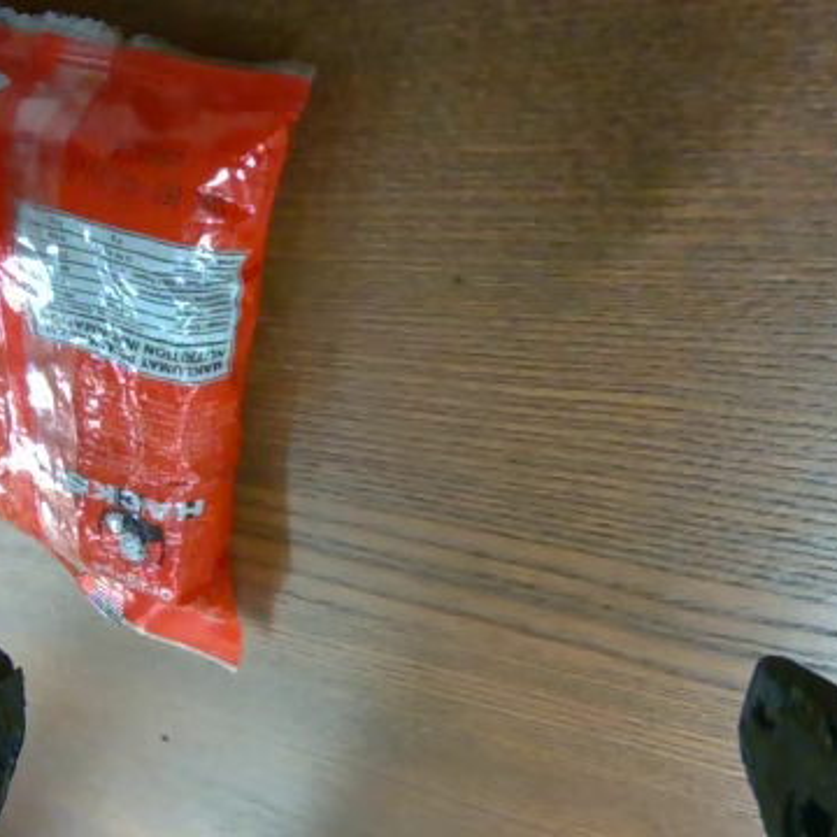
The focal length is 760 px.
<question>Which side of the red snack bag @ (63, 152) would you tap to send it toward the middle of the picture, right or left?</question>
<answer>left</answer>
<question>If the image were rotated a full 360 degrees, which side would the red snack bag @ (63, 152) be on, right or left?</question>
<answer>left</answer>
